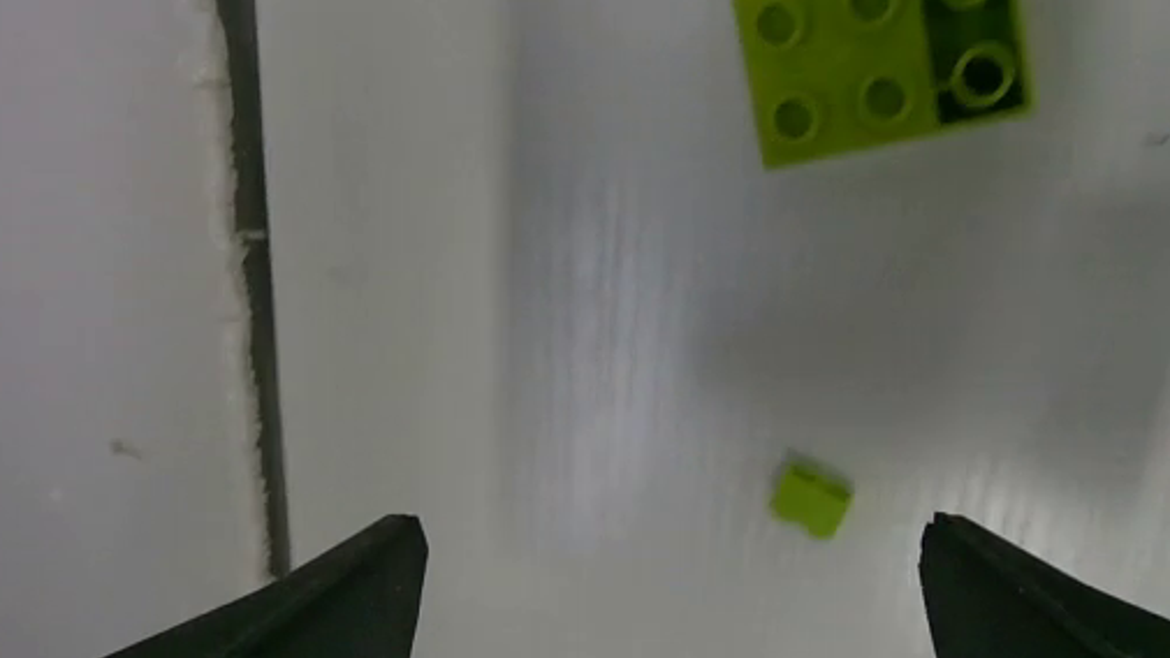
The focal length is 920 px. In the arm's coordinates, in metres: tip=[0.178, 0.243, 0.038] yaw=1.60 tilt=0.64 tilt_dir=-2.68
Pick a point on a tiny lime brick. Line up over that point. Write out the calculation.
Tiny lime brick: at (809, 496)
Spot straight below the gripper: (748, 441)
Offset right in the image ≈ 0.015 m
Offset up in the image ≈ -0.009 m
Image right, in the arm's axes = (cos(yaw), sin(yaw)) = (cos(1.60), sin(1.60)) = (-0.029, 1.000)
Image up, in the arm's axes = (-sin(yaw), cos(yaw)) = (-1.000, -0.029)
Move = offset right × image right + offset up × image up = 0.015 × (-0.029, 1.000) + (-0.009) × (-1.000, -0.029) = (0.009, 0.015) m
New position = tip + move = (0.178, 0.243) + (0.009, 0.015) = (0.187, 0.258) m
Length of the move = √(0.009² + 0.015²) = 0.017 m
Lined up before the move (within 0.02 m)? 0.017 < 0.02, so yes
